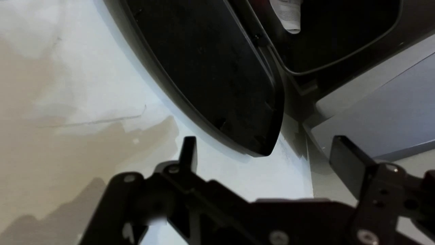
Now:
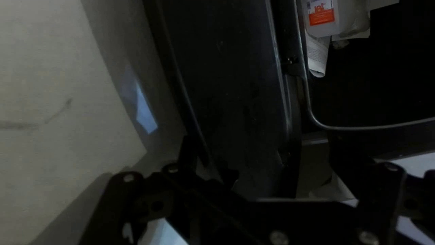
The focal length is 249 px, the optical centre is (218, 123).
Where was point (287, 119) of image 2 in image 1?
[270, 77]
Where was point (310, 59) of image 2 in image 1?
[284, 21]
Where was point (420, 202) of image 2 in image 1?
on the gripper
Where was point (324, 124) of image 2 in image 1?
[299, 72]
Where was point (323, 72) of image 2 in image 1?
[298, 29]
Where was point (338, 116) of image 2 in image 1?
[308, 63]
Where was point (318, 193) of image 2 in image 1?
[308, 122]
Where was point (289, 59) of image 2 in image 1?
[256, 36]
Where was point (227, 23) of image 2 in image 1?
[201, 36]
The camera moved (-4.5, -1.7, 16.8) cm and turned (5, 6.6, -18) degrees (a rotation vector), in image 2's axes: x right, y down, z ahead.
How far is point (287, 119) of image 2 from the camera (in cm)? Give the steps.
Same point in image 1: (270, 77)
Lens distortion: small
With the camera's turn undone = (270, 77) rotated by (-5, -6.6, 18) degrees = (249, 113)
Parallax in x = 249 - 287 = -38 px
Pixels from centre = 249 - 218 = 31 px
Depth = (focal length * move right - pixels from centre * move ahead) / parallax = (249 * (-4.5) - 31 * 16.8) / (-38) = (-1120.5 - 520.8) / (-38) = -1641.3 / (-38) = 43.2 cm
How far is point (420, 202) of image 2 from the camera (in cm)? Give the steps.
Same point in image 1: it moves with the camera, so can't triangulate
Depth: about 11.2 cm
